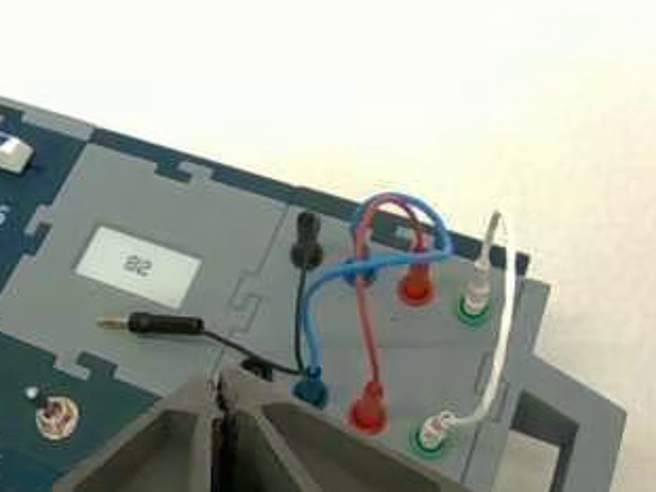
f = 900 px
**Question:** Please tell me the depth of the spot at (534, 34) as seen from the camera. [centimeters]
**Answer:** 54.1 cm

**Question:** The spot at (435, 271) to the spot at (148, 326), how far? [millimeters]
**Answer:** 114 mm

